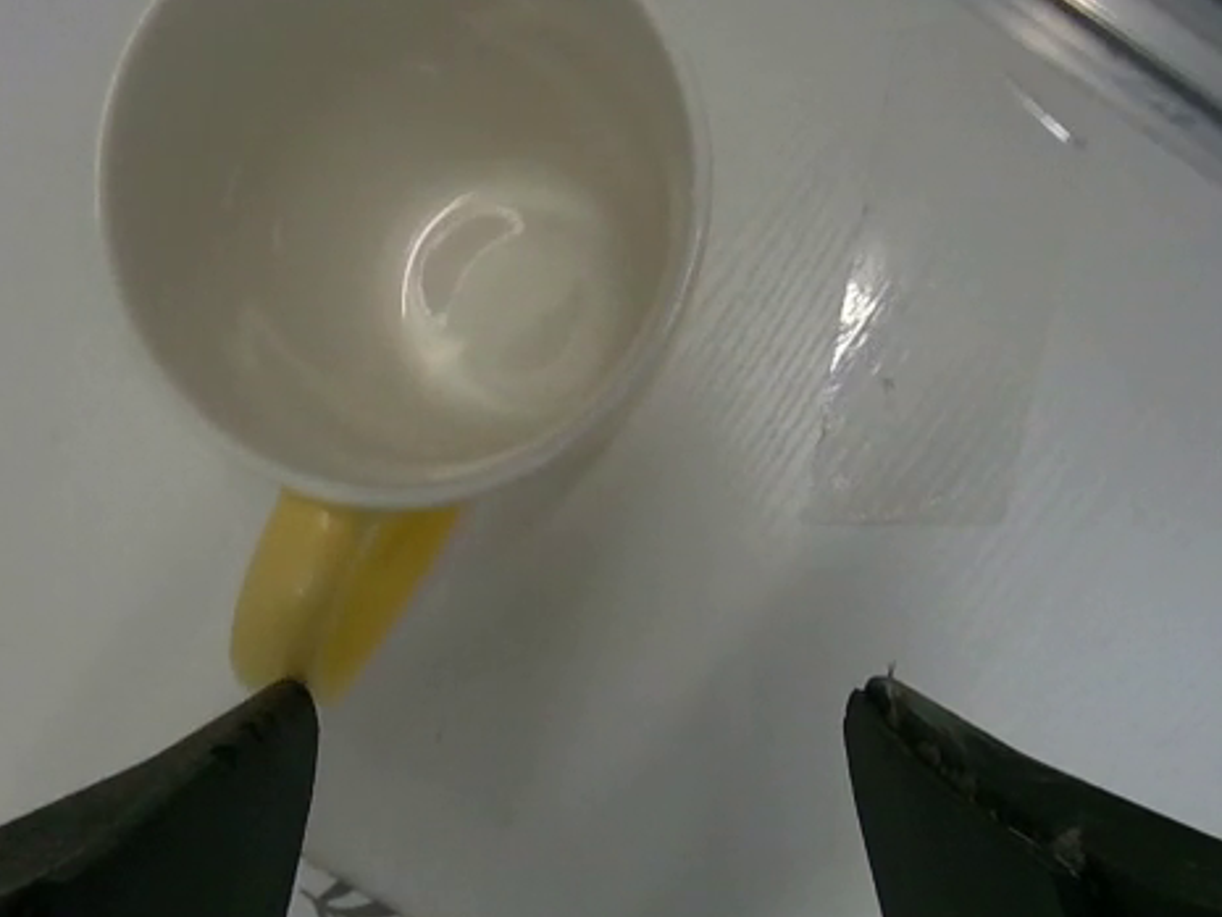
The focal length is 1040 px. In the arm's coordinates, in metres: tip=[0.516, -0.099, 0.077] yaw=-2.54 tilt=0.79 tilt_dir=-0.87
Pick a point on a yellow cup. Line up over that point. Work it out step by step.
Yellow cup: pixel (403, 190)
Going straight down, the gripper lands at: (621, 621)
Offset right in the image ≈ -0.046 m
Offset up in the image ≈ 0.095 m
Image right, in the arm's axes = (cos(yaw), sin(yaw)) = (cos(-2.54), sin(-2.54)) = (-0.824, -0.566)
Image up, in the arm's axes = (-sin(yaw), cos(yaw)) = (0.566, -0.824)
Move = offset right · image right + offset up · image up = -0.046 · (-0.824, -0.566) + 0.095 · (0.566, -0.824) = (0.092, -0.052) m
Goal = tip + move = (0.516, -0.099) + (0.092, -0.052) = (0.608, -0.151) m
Distance to move = √(0.092² + (-0.052)²) = 0.106 m
Lined up already (within 0.02 m)? 0.106 ≥ 0.02, so no
